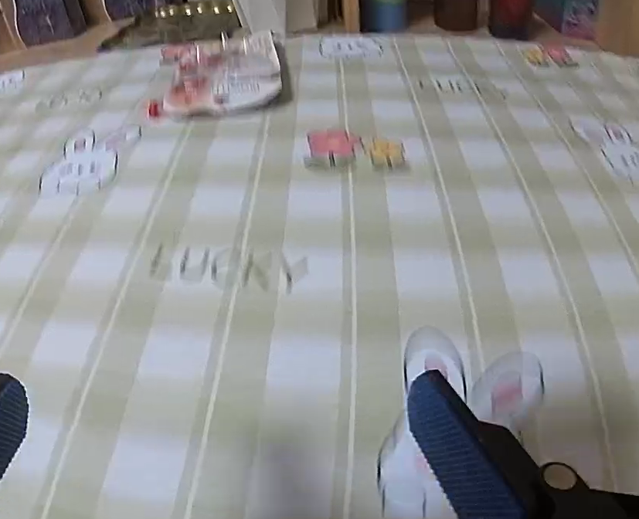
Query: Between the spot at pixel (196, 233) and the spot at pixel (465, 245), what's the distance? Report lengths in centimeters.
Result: roughly 16.9 centimeters
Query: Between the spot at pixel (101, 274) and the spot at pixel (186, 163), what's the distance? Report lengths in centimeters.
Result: roughly 11.9 centimeters
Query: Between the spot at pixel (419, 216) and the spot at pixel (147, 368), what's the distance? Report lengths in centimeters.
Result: roughly 18.8 centimeters
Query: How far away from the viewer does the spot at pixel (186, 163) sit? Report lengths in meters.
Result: Its depth is about 0.349 meters.
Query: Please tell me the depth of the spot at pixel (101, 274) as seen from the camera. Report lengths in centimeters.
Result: Depth: 27.1 centimeters.
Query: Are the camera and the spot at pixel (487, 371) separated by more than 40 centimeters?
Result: No.
